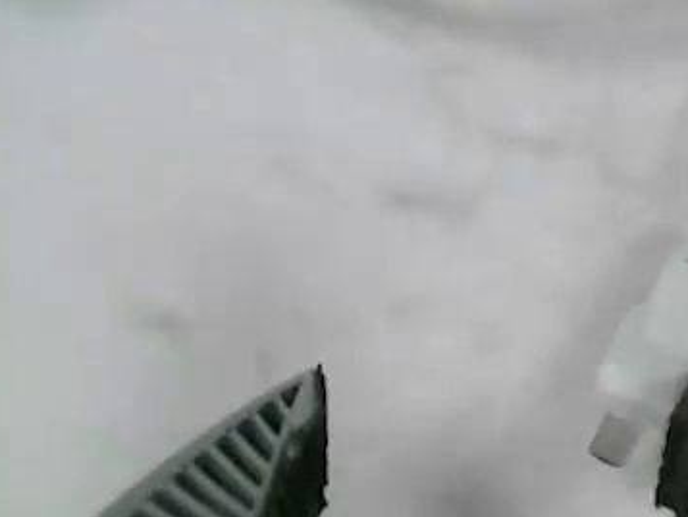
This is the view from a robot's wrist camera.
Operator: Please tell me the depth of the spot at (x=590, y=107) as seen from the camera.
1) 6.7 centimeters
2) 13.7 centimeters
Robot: 2
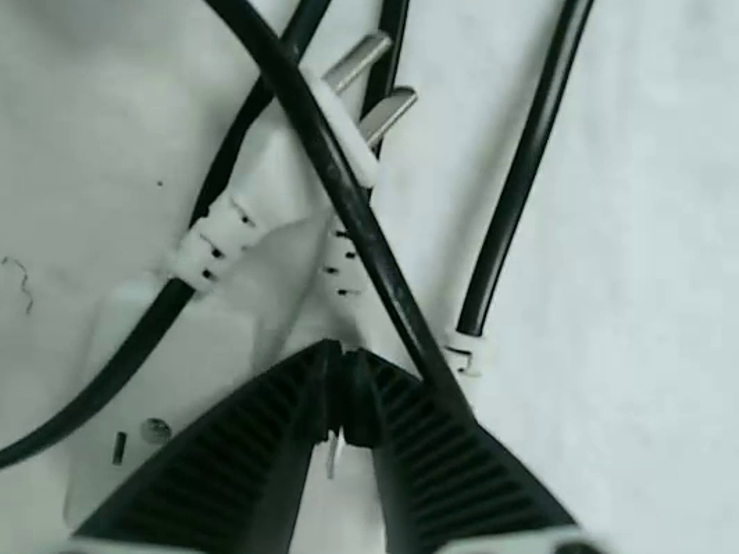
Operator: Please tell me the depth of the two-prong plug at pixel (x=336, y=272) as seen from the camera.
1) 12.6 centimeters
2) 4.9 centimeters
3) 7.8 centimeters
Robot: 1
